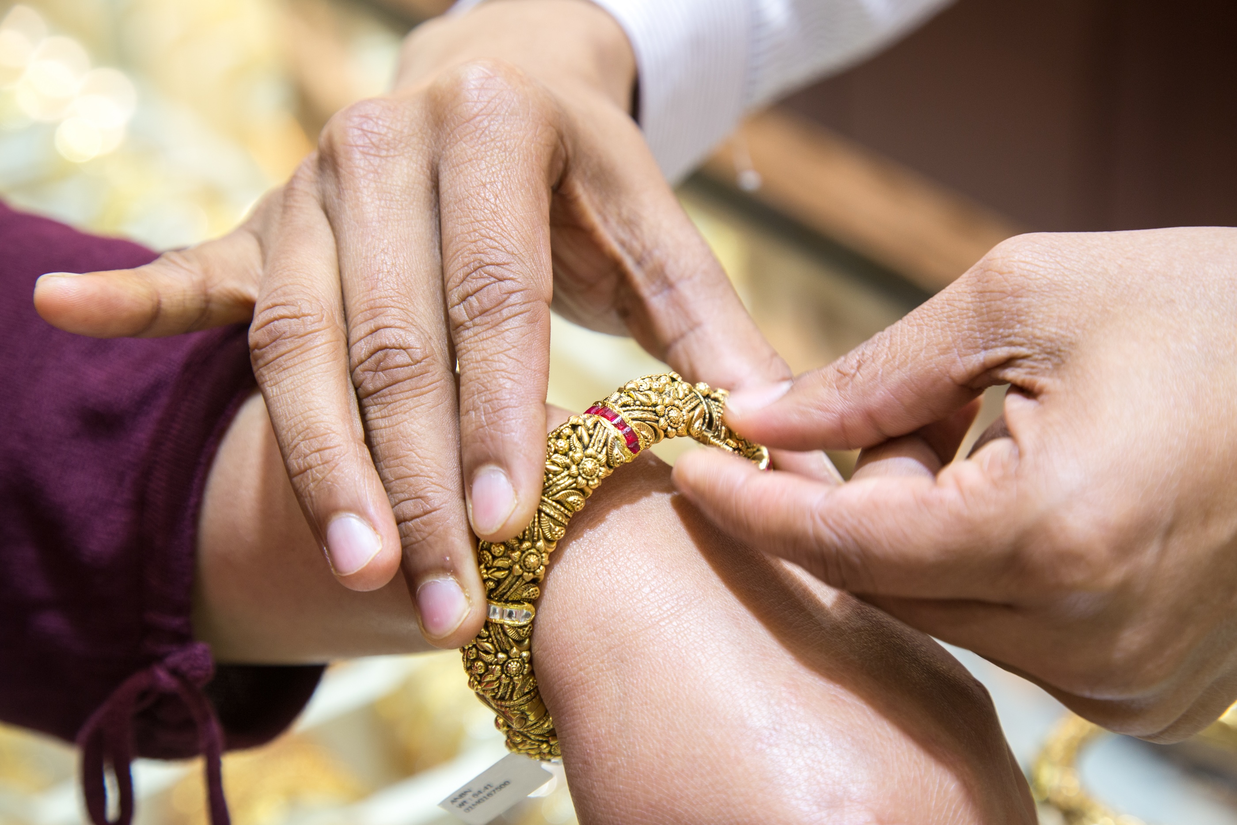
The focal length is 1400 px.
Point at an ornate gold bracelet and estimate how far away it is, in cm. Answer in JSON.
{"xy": [546, 528], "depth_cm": 21.5}
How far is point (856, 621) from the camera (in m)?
0.22
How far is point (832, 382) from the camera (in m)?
0.21
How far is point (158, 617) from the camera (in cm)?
24.0
